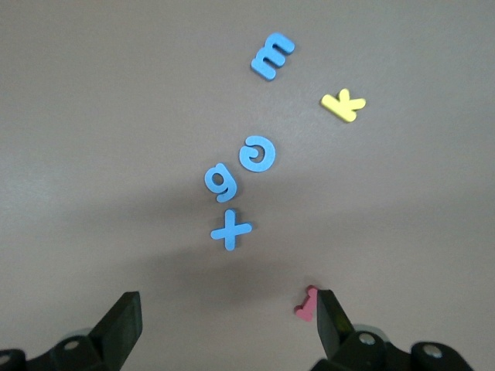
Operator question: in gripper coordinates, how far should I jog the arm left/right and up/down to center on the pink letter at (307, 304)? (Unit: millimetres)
Move the gripper 66 mm to the right and 62 mm down.
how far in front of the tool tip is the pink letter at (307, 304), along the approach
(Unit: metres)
Approx. 0.106 m.
